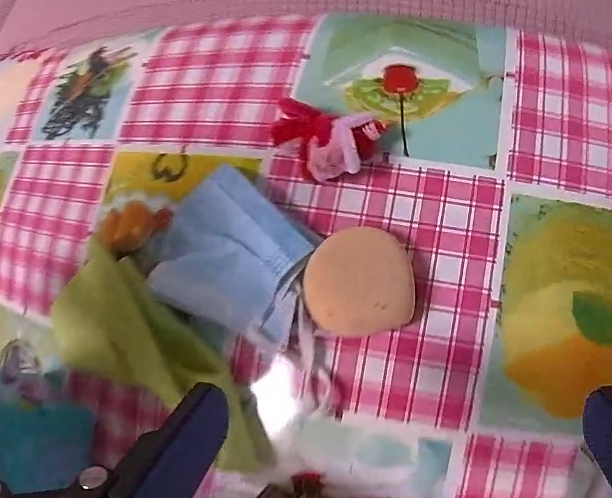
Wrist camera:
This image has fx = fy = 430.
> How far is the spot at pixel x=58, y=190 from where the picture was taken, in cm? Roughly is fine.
Around 28 cm
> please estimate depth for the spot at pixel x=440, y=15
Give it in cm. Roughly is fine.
Around 25 cm
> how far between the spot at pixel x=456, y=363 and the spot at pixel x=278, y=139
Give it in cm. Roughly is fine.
Around 14 cm
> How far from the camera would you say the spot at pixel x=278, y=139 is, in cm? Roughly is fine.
Around 21 cm
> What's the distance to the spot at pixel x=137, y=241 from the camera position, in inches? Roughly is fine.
Around 10 in
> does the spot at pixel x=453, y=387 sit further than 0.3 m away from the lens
No
